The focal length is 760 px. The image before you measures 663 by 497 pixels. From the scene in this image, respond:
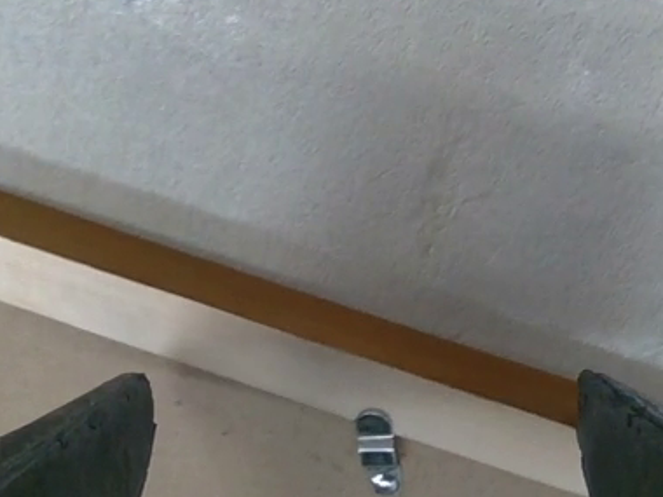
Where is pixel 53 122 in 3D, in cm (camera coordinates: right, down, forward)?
(-6.0, -2.7, 16.6)

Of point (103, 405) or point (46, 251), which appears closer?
point (103, 405)

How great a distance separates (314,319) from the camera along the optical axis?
0.534 ft

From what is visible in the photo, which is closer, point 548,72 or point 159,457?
point 548,72

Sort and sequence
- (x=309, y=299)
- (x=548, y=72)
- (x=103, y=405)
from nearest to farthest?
(x=103, y=405), (x=548, y=72), (x=309, y=299)

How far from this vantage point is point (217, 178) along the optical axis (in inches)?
6.44

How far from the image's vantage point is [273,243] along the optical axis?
16.6cm

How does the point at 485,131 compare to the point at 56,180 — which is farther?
the point at 56,180

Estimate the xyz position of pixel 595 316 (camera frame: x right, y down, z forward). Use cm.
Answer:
(5.7, 1.5, 15.9)

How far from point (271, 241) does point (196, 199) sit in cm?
1.8

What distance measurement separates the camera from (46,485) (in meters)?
0.10

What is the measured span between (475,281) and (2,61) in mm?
110

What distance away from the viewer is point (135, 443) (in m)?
0.14

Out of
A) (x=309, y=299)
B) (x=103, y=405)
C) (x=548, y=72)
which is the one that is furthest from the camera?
(x=309, y=299)

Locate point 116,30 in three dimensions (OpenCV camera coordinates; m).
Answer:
(-0.044, -0.044, 0.157)

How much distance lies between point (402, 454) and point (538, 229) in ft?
0.20

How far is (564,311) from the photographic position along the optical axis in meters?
0.16

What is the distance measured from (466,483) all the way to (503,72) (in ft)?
0.31

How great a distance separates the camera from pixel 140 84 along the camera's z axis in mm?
160

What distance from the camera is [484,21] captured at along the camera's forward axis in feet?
0.47

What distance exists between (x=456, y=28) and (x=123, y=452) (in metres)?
0.10

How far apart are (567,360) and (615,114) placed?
5.4cm

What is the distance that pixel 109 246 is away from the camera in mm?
165
